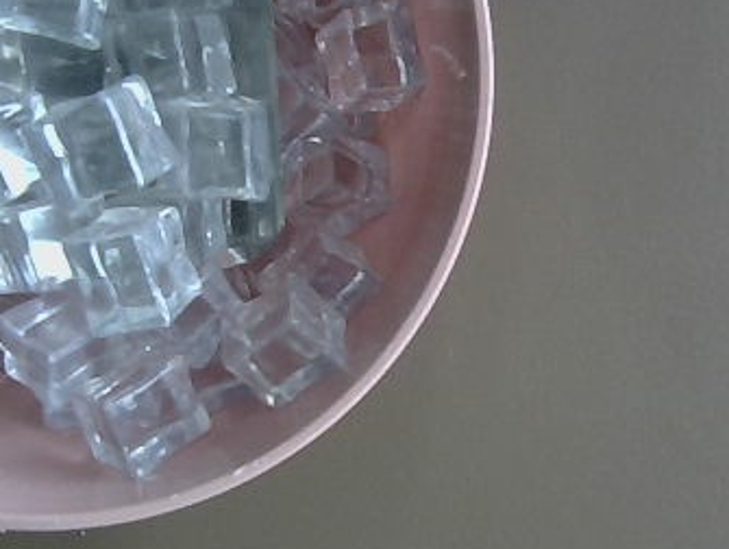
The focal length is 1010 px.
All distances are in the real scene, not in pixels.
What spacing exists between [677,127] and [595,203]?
3.6 cm

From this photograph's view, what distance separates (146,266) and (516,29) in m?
0.152

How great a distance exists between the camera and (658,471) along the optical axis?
32.9 centimetres

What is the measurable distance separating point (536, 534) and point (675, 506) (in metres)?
0.047

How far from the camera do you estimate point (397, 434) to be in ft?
1.066

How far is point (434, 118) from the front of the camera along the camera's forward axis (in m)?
0.256

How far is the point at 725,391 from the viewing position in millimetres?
328

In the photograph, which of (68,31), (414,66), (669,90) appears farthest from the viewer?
(669,90)

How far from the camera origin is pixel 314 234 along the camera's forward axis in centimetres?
26.2

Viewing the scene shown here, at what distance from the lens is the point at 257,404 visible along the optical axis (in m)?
0.253

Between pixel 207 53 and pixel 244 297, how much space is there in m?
0.060

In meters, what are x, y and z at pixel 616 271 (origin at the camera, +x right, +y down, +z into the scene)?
(0.082, -0.001, 0.325)

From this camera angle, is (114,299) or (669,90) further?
(669,90)

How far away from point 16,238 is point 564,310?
173mm

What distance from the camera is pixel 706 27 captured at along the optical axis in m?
0.322

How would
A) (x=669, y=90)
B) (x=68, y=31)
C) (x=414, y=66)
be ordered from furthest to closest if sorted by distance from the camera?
(x=669, y=90), (x=414, y=66), (x=68, y=31)

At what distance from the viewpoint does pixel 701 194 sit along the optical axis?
32.4 cm

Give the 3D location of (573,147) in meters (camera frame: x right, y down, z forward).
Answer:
(0.067, -0.041, 0.322)

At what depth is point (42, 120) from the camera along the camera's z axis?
0.756 feet

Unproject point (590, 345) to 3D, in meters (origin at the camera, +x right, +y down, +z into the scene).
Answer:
(0.074, 0.023, 0.326)

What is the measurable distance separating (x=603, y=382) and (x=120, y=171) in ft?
0.573
